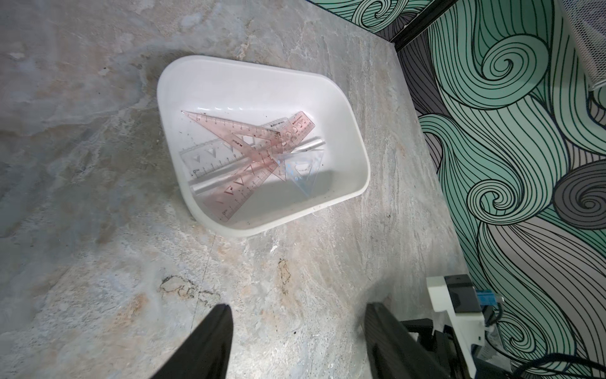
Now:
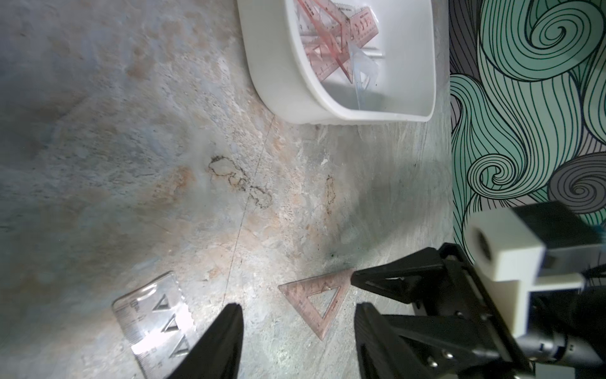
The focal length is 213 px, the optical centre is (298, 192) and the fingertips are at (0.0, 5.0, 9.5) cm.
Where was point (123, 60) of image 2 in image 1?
[94, 235]
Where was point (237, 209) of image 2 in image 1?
[187, 315]
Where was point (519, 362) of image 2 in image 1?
out of view
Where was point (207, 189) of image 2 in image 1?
[159, 305]
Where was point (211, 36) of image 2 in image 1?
[158, 193]
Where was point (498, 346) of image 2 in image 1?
out of view
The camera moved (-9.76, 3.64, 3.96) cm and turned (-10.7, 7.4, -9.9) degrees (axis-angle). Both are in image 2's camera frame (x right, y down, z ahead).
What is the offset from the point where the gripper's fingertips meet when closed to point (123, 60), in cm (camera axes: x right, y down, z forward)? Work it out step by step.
Same point in image 1: (94, 235)
Lens distortion: small, but non-square pixels can throw off triangulation
Estimated depth ~ 11.2 cm
Right of the camera ~ -9.2 cm
Down from the camera ~ -6.6 cm
From the fingertips = (right, down, depth) - fingertips = (-9.2, -6.6, 11.2) - (0.0, 5.0, 9.5) = (-9.2, -11.6, 1.7) cm
Between the fingers? no
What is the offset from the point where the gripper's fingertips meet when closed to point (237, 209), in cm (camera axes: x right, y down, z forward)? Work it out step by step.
Same point in image 1: (187, 315)
Lens distortion: small
Without the rotation = (187, 315) rotated by (10.7, -7.4, 9.9) degrees = (143, 252)
Shift in x = 143 - 237 = -94 px
Pixels from centre = 143 - 298 = -155 px
Depth = (focal length * move right - pixels from centre * move ahead) / shift = (213 * (-9.76) - (-155) * 3.96) / (-94) = (-2078.88 - (-613.8)) / (-94) = -1465.08 / (-94) = 15.6 cm
Right of the camera = (x - centre x) * depth / focal length = (237 - 298) * 15.6 / 213 = -4.5 cm
Down from the camera = (y - centre y) * depth / focal length = (209 - 192) * 15.6 / 213 = 1.2 cm
From the fingertips = (right, down, depth) - fingertips = (-4.5, 1.2, 15.6) - (0.0, 5.0, 9.5) = (-4.5, -3.8, 6.1) cm
Between the fingers? no
